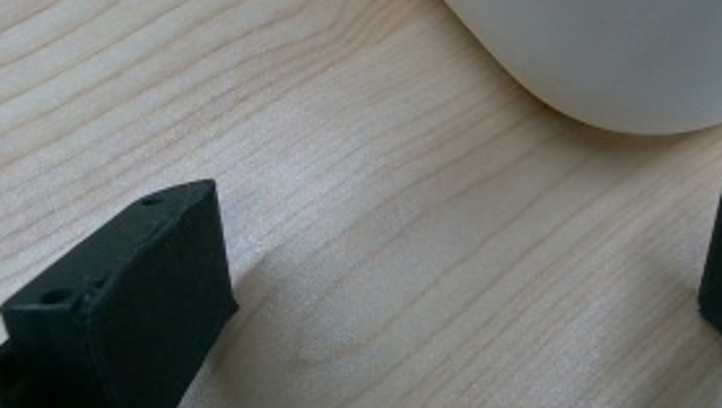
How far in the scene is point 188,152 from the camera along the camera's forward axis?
14.2 centimetres

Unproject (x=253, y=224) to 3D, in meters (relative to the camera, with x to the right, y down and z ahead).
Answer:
(-0.025, 0.005, 0.136)

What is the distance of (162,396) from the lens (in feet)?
0.256

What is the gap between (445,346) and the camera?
12.4 centimetres

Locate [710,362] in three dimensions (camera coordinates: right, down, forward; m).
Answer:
(0.081, 0.037, 0.119)

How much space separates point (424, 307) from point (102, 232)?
2.80 inches

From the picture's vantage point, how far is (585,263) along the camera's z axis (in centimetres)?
12.9

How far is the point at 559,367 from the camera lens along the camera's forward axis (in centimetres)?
12.1

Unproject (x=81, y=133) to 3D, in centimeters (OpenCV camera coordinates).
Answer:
(-6.6, -1.6, 14.3)

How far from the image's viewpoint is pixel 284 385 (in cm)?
12.3

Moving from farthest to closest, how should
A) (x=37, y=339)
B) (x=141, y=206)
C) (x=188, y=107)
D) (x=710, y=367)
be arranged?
(x=188, y=107) → (x=710, y=367) → (x=141, y=206) → (x=37, y=339)

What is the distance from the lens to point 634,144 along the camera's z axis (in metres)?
0.139

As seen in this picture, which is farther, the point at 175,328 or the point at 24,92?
the point at 24,92

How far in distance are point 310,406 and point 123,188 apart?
67 millimetres

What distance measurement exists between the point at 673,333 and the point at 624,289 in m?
0.015

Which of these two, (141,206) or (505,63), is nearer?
(141,206)

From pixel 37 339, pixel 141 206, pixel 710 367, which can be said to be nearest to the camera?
pixel 37 339

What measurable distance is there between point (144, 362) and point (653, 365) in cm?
10.6

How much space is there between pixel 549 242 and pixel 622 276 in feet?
0.063

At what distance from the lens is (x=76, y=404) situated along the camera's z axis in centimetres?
6.7

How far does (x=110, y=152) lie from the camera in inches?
5.57
